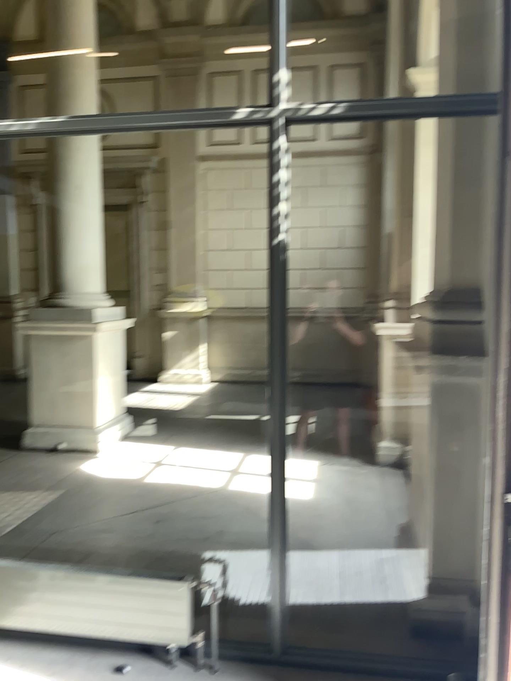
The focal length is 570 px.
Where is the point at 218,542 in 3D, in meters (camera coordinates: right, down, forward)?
(-0.23, 1.32, 3.56)

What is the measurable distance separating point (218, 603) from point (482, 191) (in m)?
2.38

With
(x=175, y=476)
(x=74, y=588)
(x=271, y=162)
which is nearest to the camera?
(x=271, y=162)

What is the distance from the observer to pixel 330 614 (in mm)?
2775

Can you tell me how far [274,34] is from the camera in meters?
2.30

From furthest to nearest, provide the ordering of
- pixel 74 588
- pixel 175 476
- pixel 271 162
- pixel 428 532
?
pixel 175 476, pixel 428 532, pixel 74 588, pixel 271 162

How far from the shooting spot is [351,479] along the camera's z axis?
4871mm

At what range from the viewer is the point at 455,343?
265 centimetres

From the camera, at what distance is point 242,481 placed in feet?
15.4

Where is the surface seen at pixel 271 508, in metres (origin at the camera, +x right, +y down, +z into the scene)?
(0.10, 1.03, 3.33)

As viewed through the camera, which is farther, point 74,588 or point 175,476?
point 175,476

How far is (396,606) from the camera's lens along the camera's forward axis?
2.84m

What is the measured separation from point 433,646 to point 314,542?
1.16 m

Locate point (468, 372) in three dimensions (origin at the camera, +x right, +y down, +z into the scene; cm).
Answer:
(97, 18, 257)

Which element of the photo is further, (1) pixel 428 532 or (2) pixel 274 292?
(1) pixel 428 532

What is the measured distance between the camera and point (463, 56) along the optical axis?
2.73 m

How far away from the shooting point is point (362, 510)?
4.09 metres

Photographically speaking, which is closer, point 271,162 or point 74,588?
point 271,162

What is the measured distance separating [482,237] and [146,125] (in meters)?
1.54

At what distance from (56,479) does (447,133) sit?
3.91 m

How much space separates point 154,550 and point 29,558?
0.75 m

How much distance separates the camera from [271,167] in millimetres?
2326

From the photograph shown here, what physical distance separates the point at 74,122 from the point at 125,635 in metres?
2.23
